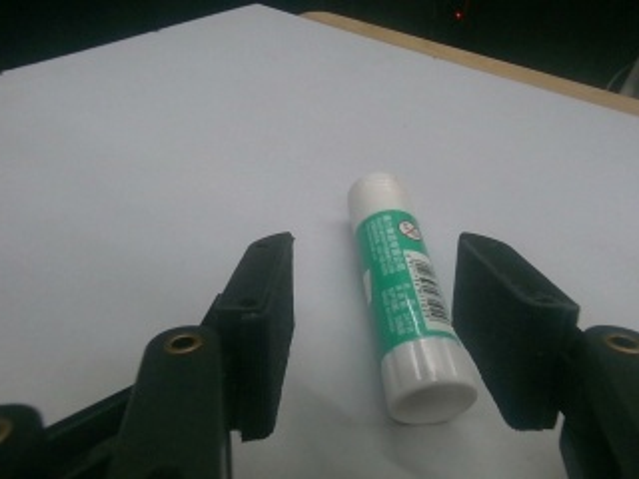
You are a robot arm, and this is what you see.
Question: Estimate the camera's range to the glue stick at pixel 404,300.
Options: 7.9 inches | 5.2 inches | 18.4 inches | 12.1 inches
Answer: 5.2 inches

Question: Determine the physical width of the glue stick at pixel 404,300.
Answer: 0.9 inches

